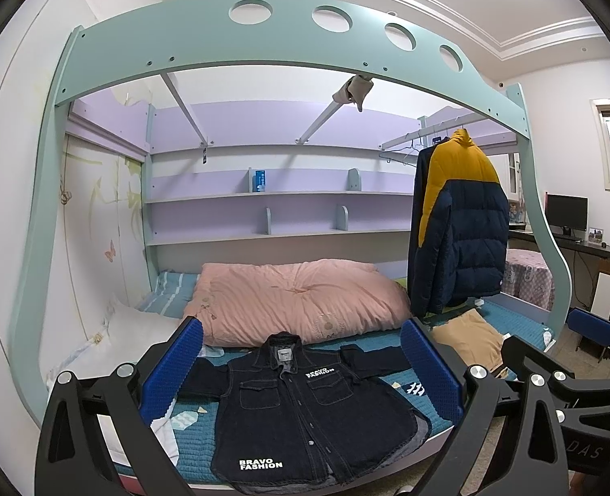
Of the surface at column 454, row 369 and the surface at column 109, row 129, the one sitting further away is the surface at column 109, row 129.
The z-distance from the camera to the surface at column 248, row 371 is 0.771 metres.
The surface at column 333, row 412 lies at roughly 0.586 metres from the camera.
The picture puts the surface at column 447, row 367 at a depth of 0.077 metres.
